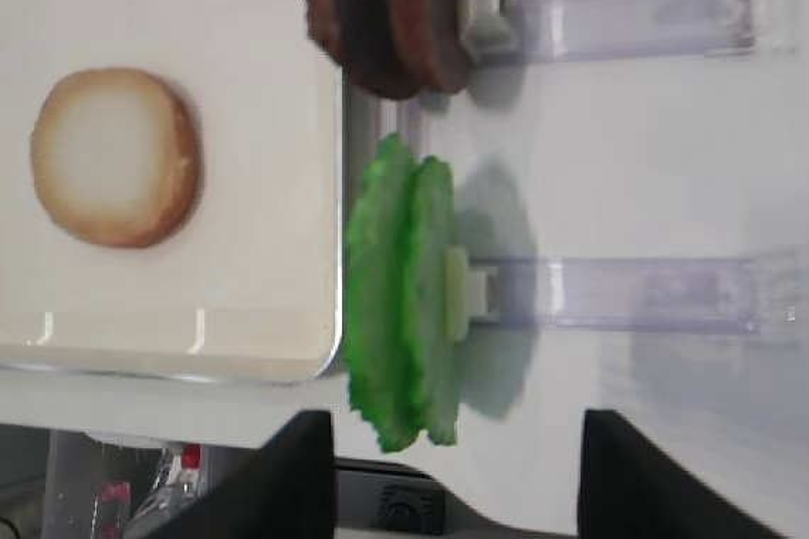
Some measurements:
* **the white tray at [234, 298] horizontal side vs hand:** left
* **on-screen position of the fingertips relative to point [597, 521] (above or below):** above
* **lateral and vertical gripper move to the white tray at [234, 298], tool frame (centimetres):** left: 11.4 / down: 5.8
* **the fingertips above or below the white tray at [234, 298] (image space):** below
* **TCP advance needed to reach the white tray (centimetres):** 23.4
